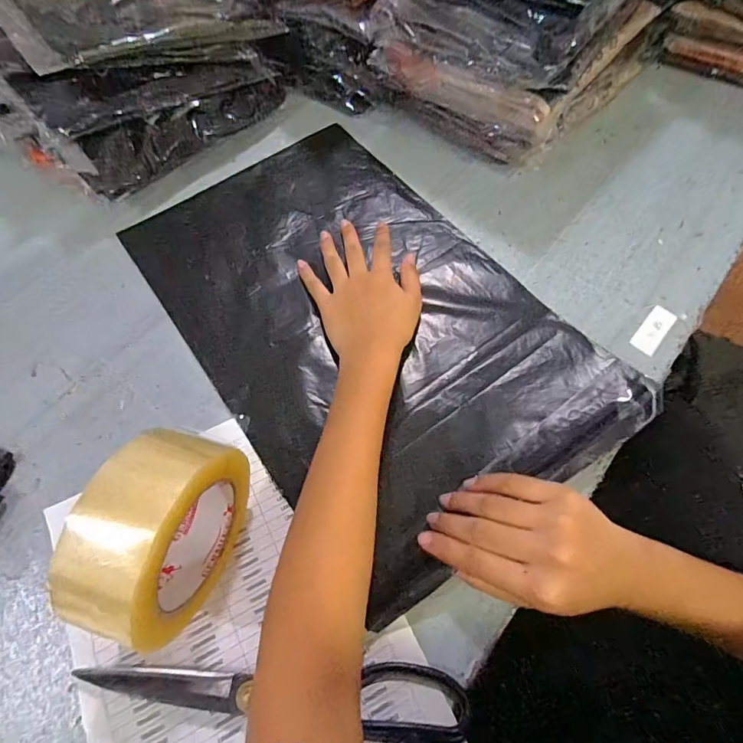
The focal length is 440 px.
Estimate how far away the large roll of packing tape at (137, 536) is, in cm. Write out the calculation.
Opposite edges: (194, 434), (104, 637)
True span ~ 13.7 cm
Span in the image = sqrt((194 - 104)**2 + (637 - 434)**2) = 222 px
Depth = focal length * true span / span in the image = 440 * 13.7 / 222 = 27.2 cm
